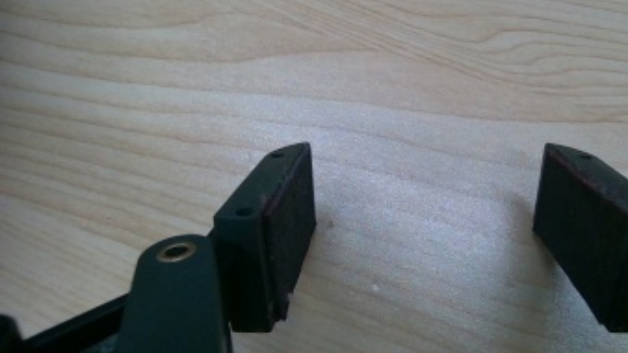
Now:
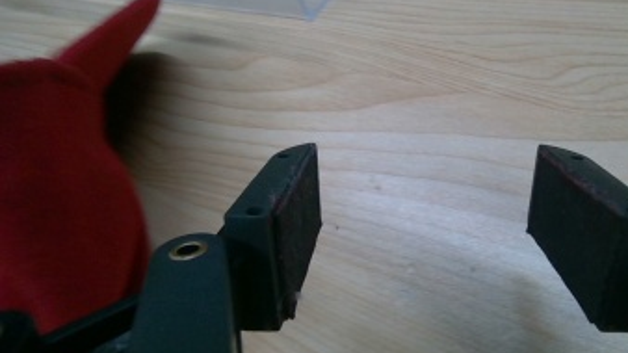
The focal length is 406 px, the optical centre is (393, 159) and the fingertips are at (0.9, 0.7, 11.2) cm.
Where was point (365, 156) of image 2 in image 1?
[242, 126]
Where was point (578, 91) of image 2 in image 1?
[509, 60]
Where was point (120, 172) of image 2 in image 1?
out of view
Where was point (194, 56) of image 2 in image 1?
out of view
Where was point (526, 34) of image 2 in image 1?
out of view
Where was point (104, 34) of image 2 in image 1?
out of view
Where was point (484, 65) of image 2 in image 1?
[401, 19]
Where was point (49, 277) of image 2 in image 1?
out of view
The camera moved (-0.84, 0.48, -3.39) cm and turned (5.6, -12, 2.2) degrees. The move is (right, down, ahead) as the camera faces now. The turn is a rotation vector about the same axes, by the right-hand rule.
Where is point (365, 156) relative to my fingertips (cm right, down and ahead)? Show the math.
Match in image 1: (242, 126)
Lens distortion: small
Corrected for the turn = (242, 126) rotated by (-5.6, 12, -2.2) degrees = (333, 170)
Parallax in x = 333 - 365 = -32 px
Pixels from centre = 333 - 393 = -60 px
Depth = (focal length * move right - pixels from centre * move ahead) / parallax = (406 * (-0.84) - (-60) * (-3.39)) / (-32) = (-341.04 - 203.4) / (-32) = -544.44 / (-32) = 17.0 cm
Right of the camera = (x - centre x) * depth / focal length = (365 - 393) * 17.0 / 406 = -1.2 cm
Down from the camera = (y - centre y) * depth / focal length = (156 - 159) * 17.0 / 406 = -0.1 cm
From the fingertips = (right, down, depth) - fingertips = (-1.2, -0.1, 17.0) - (0.9, 0.7, 11.2) = (-2.1, -0.8, 5.8) cm
Between the fingers? no
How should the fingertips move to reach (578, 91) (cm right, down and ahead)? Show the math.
Match in image 1: (509, 60)
Lens distortion: small
Corrected for the turn = (509, 60) rotated by (-5.6, 12, -2.2) degrees = (601, 88)
Parallax in x = 601 - 578 = 23 px
Pixels from centre = 601 - 393 = 208 px
Depth = (focal length * move right - pixels from centre * move ahead) / parallax = (406 * (-0.84) - 208 * (-3.39)) / 23 = (-341.04 - (-705.12)) / 23 = 364.08 / 23 = 15.8 cm
Right of the camera = (x - centre x) * depth / focal length = (578 - 393) * 15.8 / 406 = 7.2 cm
Down from the camera = (y - centre y) * depth / focal length = (91 - 159) * 15.8 / 406 = -2.6 cm
From the fingertips = (right, down, depth) - fingertips = (7.2, -2.6, 15.8) - (0.9, 0.7, 11.2) = (6.3, -3.3, 4.6) cm
Between the fingers? no
